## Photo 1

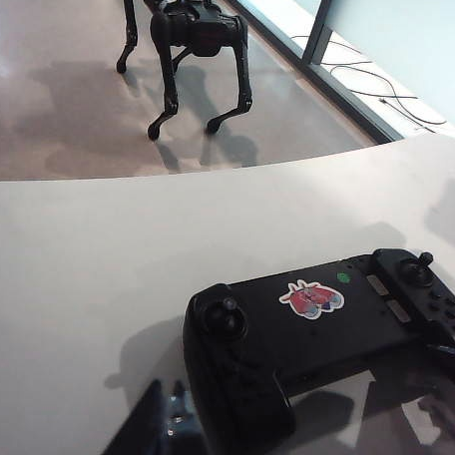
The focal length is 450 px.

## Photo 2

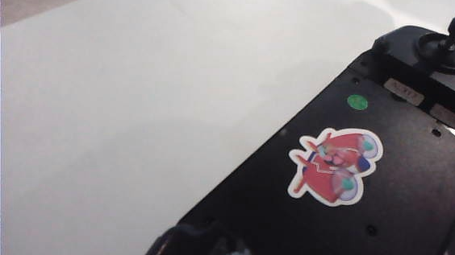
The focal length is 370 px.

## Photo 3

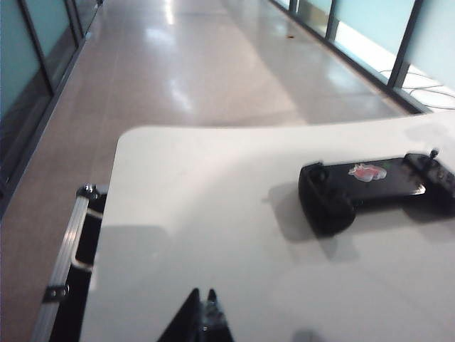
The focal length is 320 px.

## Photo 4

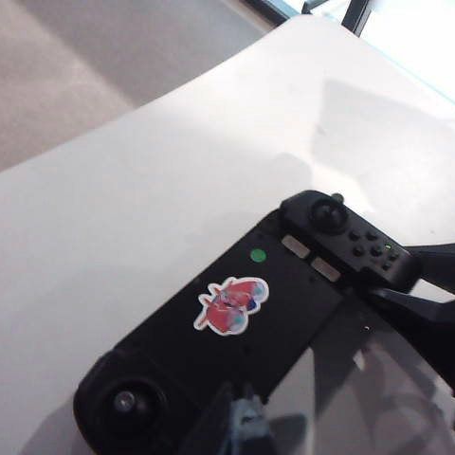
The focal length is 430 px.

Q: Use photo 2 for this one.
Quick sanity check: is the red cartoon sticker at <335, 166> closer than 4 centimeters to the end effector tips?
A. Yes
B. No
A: B.
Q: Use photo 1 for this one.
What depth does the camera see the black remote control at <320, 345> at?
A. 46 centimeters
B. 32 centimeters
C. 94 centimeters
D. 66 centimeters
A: B.
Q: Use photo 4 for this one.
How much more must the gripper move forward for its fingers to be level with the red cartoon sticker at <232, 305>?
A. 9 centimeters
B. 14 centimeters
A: B.
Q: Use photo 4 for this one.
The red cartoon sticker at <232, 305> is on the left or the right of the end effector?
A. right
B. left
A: B.
